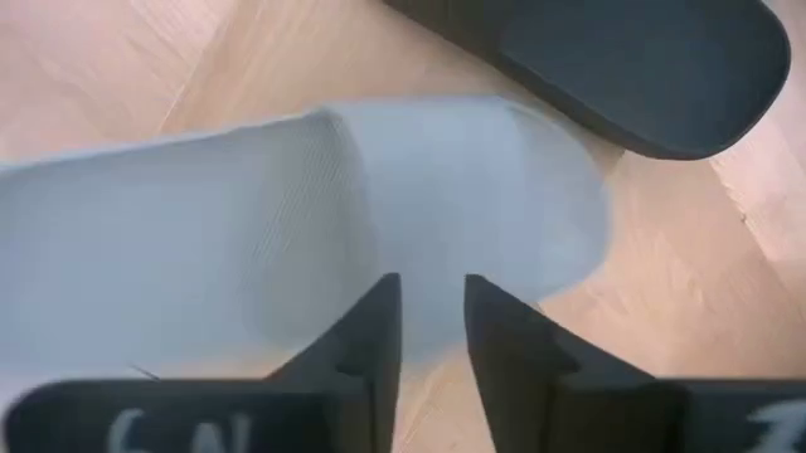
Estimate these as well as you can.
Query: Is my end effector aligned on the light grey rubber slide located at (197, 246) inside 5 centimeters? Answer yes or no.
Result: No
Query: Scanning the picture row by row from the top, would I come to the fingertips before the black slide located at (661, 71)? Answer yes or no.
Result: No
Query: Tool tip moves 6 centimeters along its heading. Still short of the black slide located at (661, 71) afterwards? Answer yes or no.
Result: Yes
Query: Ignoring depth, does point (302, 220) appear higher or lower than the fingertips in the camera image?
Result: Higher
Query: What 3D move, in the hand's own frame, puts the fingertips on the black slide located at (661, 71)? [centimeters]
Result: Right 9.4 centimeters, up 5.6 centimeters, forward 7.9 centimeters
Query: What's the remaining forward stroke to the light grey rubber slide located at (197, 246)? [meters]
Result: About 0.076 meters
